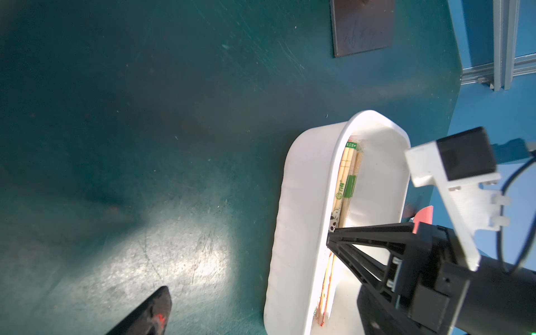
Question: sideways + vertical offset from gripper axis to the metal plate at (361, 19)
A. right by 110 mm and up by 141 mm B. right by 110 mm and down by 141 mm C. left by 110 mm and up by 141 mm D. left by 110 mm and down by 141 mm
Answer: A. right by 110 mm and up by 141 mm

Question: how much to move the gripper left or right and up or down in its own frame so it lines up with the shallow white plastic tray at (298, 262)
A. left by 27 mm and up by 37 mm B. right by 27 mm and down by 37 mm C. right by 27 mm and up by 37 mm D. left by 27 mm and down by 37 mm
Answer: B. right by 27 mm and down by 37 mm

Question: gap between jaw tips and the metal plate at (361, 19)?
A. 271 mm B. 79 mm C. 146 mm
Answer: A. 271 mm

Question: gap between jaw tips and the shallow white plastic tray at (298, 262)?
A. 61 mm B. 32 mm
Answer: A. 61 mm

